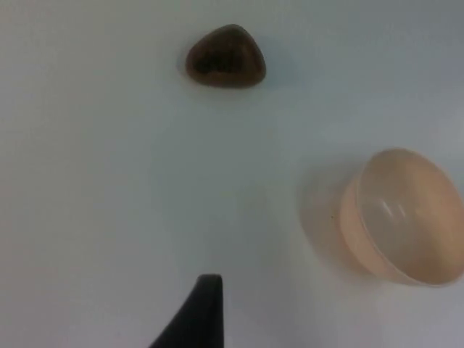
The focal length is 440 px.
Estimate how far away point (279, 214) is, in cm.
46.1
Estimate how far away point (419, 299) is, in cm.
49.0
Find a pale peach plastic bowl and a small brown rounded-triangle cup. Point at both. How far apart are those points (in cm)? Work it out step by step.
Pale peach plastic bowl: at (402, 209), depth ≈ 51.7 cm
Small brown rounded-triangle cup: at (226, 59), depth ≈ 49.7 cm
Difference across the image ≈ 26.3 cm
Depth difference = 51.7 − 49.7 = 2.0 cm
Total distance = √(difference across the image² + depth difference²) = √(26.3² + 2.0²) = 26.4 cm
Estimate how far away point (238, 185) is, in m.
0.456
